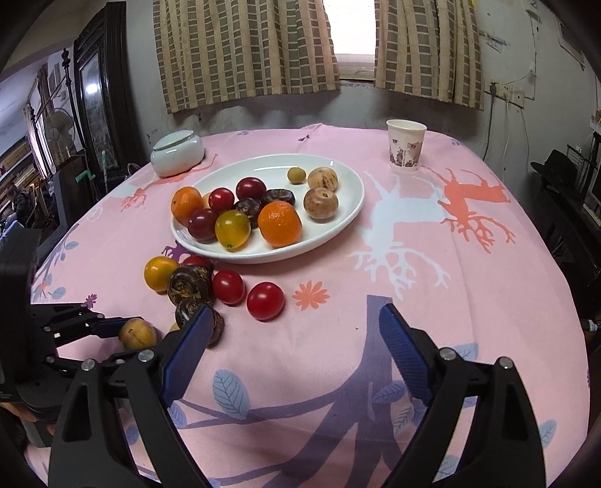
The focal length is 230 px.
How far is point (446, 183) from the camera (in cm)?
31.4
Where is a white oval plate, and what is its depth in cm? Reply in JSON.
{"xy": [272, 168], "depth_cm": 37.8}
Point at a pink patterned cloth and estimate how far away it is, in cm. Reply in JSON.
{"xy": [299, 399], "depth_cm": 13.7}
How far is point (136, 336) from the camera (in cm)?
15.1
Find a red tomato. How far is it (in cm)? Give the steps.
Position in the image: (266, 298)
Endpoints: (253, 316), (277, 286)
Apparent size = sqrt((277 - 253)^2 + (316 - 286)^2) = 38 px
Actual size: about 3.2 cm
Depth = focal length * actual size / apparent size = 230 * 3.2 / 38 = 19.4 cm
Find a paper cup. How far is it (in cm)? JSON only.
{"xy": [405, 134], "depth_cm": 31.5}
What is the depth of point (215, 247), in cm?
25.2
